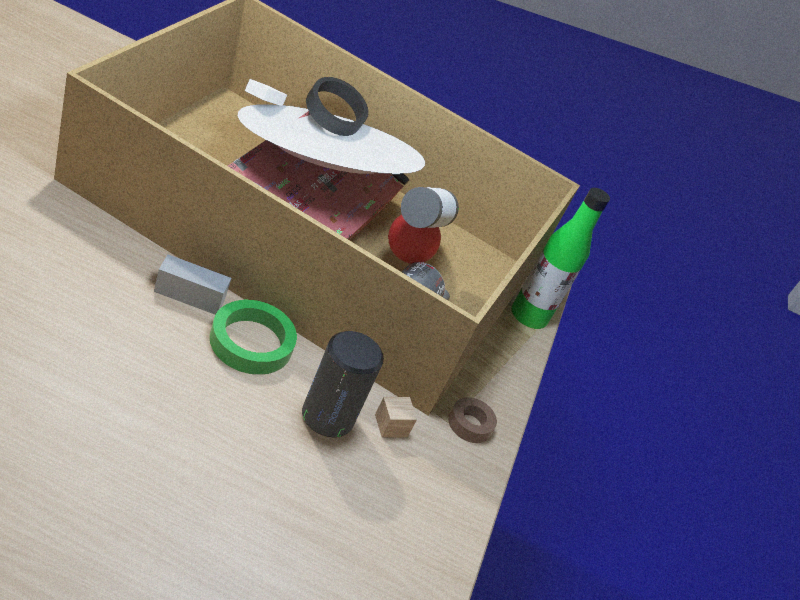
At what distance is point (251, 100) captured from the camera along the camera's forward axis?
1.612m

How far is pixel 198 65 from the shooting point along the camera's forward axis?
150.4 cm

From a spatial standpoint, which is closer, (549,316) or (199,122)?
(549,316)

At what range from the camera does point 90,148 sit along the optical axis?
4.163ft

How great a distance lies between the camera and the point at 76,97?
1.235m

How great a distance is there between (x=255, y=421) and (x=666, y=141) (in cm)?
330.0

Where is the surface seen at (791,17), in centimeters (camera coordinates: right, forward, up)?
(183.4, 458.8, 132.3)

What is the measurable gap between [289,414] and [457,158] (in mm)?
529

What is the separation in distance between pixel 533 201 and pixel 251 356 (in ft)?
1.726

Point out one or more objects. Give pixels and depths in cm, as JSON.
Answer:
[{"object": "plate", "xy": [329, 144], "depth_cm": 138.6}]

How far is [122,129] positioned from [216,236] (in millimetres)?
176

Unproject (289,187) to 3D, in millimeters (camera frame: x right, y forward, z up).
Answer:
(-151, 1342, 154)

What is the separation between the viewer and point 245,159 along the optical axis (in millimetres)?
1323

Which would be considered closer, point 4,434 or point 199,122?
point 4,434

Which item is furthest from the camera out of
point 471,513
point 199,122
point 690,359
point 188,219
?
point 690,359

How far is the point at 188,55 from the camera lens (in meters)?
1.459

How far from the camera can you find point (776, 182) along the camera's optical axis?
4141 mm

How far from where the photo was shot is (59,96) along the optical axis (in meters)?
1.464
